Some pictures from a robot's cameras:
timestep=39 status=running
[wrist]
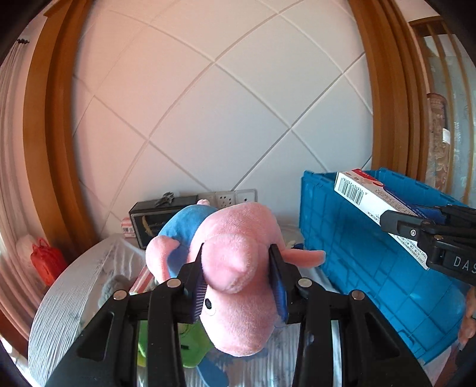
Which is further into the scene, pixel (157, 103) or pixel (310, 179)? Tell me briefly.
Pixel (157, 103), I'd say.
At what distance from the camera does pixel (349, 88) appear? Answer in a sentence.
It's 615 mm away.
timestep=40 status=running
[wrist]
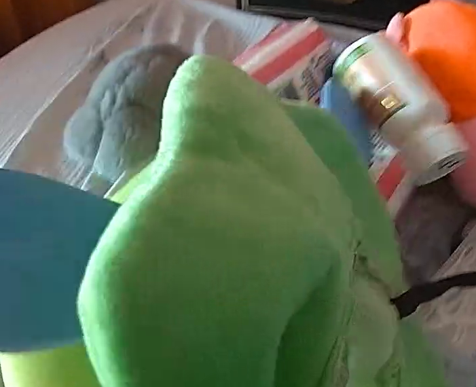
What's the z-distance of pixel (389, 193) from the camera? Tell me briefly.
247 mm or so.
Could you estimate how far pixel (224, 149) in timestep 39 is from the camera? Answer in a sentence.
It's about 701 mm away.
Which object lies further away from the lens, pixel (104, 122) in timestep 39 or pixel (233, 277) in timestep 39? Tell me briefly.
pixel (104, 122) in timestep 39
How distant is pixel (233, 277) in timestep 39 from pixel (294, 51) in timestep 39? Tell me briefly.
Just about 858 mm.
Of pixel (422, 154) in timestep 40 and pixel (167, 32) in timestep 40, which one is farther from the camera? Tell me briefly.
Pixel (167, 32) in timestep 40, by depth.
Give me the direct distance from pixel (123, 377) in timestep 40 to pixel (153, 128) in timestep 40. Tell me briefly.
Straight line: 274 mm.
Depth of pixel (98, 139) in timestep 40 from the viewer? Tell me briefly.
Roughly 312 mm from the viewpoint.
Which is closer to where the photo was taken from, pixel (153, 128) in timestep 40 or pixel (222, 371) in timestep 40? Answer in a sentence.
Pixel (222, 371) in timestep 40 is the nearer one.
